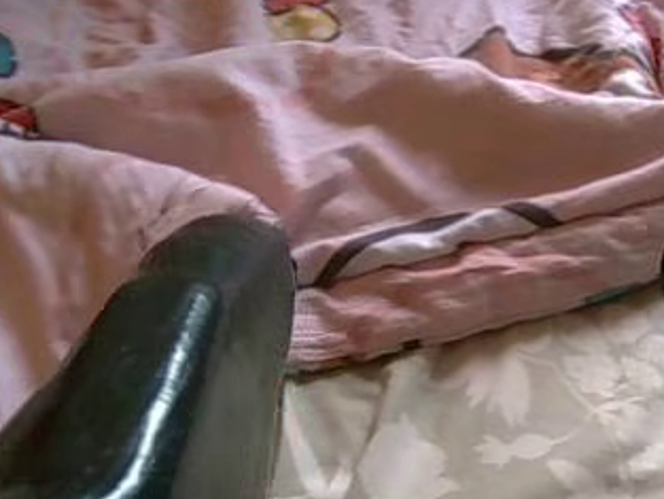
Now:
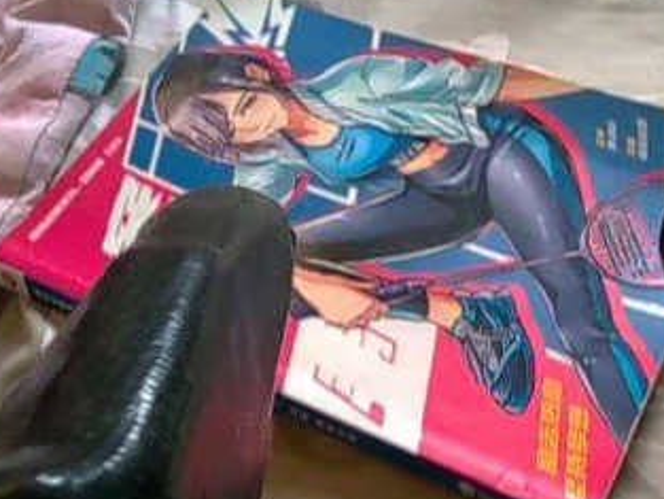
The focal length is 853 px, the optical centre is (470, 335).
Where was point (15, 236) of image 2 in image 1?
out of view
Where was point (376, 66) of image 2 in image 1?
out of view
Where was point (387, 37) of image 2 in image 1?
out of view
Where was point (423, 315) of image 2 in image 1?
out of view
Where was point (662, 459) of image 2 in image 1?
out of view
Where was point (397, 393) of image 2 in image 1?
out of view
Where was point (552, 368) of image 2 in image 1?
out of view
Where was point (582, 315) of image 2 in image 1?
out of view
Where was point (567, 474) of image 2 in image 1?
out of view
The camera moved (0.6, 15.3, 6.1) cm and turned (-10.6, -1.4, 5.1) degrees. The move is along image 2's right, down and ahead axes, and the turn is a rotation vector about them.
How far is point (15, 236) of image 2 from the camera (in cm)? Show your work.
In image 1: out of view, so can't triangulate
Depth by eye ~ 27.5 cm
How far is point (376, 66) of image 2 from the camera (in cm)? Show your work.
In image 1: out of view, so can't triangulate
Depth by eye ~ 31.3 cm
